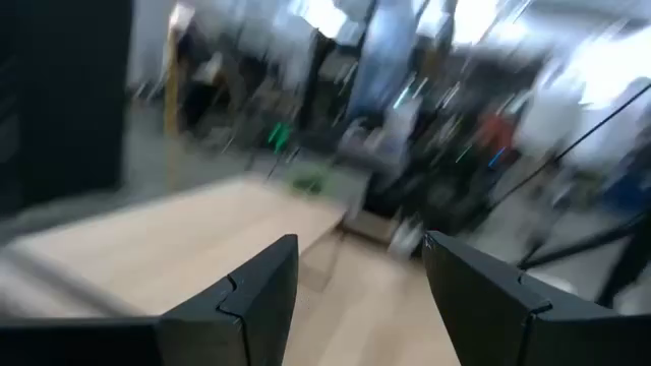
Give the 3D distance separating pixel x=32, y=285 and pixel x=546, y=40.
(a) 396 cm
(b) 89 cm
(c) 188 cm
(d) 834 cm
(a)
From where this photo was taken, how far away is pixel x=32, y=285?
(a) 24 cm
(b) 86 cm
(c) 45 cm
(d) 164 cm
(a)
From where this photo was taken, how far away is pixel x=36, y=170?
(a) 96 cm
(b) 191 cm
(b)
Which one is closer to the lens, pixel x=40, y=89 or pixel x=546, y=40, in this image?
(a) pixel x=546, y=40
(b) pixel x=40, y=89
(b)
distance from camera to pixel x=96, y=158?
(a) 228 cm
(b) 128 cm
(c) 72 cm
(a)
